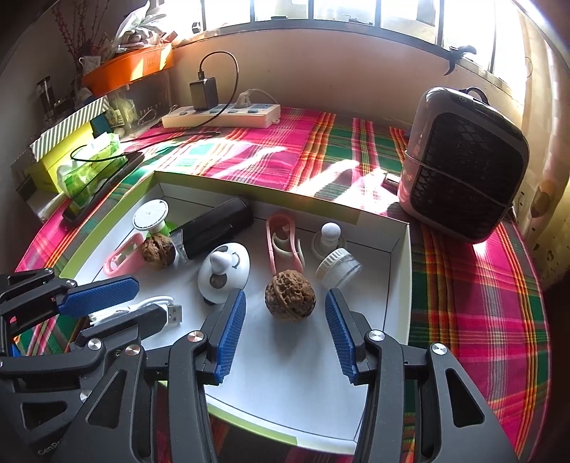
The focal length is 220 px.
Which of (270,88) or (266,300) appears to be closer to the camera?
(266,300)

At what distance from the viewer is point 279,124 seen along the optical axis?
0.35 meters

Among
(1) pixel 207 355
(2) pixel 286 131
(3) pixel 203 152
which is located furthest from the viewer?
(2) pixel 286 131

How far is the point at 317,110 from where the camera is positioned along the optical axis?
42.9 centimetres

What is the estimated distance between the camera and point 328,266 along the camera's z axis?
12.8 cm

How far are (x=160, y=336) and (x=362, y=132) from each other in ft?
1.30

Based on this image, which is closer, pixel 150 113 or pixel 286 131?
pixel 286 131

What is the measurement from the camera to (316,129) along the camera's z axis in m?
0.33

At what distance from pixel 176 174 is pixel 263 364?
0.577 feet

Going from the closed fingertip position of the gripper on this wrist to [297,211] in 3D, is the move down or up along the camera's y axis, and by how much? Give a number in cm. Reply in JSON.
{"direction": "up", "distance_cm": 5.7}

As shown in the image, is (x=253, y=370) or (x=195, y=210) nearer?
(x=253, y=370)

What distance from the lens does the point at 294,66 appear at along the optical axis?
36.9cm

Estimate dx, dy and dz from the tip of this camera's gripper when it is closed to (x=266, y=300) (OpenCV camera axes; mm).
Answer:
(-11, -1, -6)

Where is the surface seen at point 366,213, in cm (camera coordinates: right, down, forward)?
(5.8, -1.8, 14.5)

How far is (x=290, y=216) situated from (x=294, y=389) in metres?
0.12

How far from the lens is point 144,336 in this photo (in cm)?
9.0

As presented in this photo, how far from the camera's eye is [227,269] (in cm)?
13.1

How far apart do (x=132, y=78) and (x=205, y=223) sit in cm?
47.2

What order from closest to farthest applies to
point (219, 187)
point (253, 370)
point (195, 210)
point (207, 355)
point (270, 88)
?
point (207, 355) → point (253, 370) → point (219, 187) → point (195, 210) → point (270, 88)

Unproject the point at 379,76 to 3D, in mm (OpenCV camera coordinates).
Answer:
(197, -331, 325)

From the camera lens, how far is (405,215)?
19.2 cm

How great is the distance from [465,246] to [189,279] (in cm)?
25.8

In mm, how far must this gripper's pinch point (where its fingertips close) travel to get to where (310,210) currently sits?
68

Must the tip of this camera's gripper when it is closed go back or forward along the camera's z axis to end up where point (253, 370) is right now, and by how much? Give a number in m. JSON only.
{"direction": "back", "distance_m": 0.019}

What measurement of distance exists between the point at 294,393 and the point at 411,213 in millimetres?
179

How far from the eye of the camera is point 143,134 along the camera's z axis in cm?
38.4

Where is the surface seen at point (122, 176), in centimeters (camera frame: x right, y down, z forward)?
(-23.5, -9.1, 24.8)
